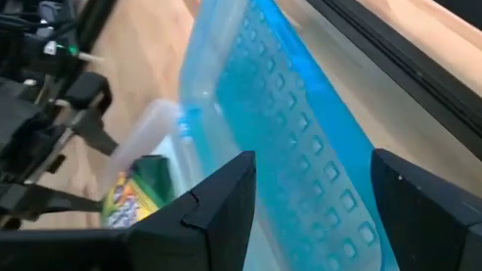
forward reach from fingertips to the black frame rail at pixel x=378, y=23:
10.3 cm
the black frame rail at pixel x=378, y=23 side relative to gripper (left/right):
right
Camera frame vertical offset sign from the tool axis for the black frame rail at pixel x=378, y=23:
up
